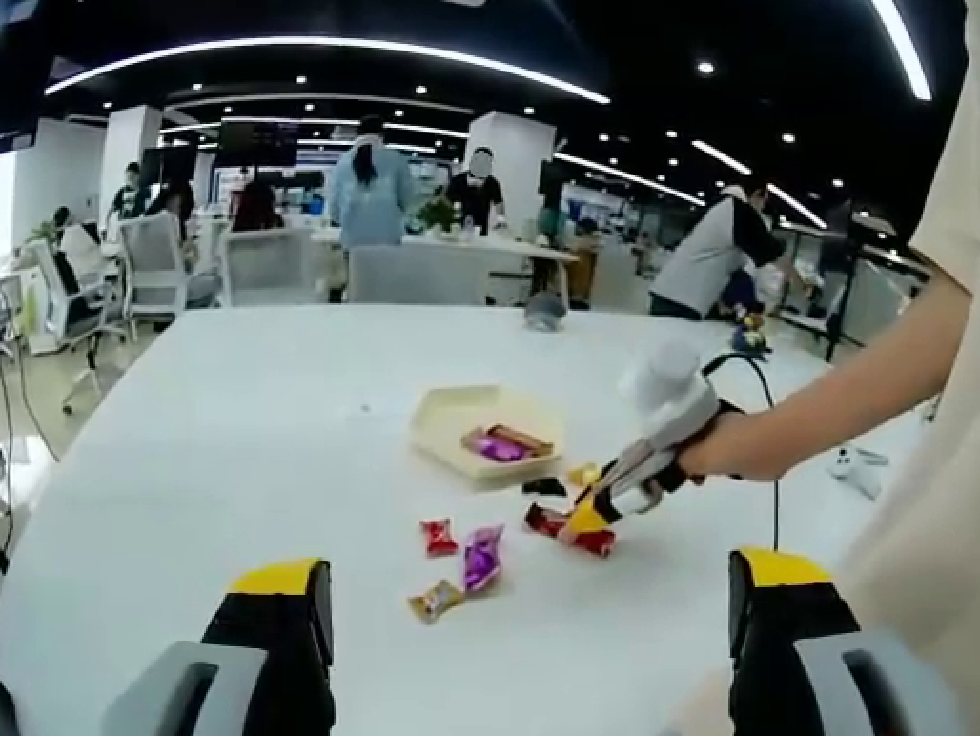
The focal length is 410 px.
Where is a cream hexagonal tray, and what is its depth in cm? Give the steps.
Position in the image: (449, 414)
Edges: (412, 432), (563, 432)
Span in pixels = 563 - 412 = 151 px
Real span ≈ 20.4 cm
Depth = focal length × real span / span in pixels = 410 × 20.4 / 151 = 55.4 cm
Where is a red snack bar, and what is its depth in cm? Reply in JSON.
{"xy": [546, 521], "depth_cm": 40.1}
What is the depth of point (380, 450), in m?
0.478
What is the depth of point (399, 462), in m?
0.464
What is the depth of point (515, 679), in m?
0.235
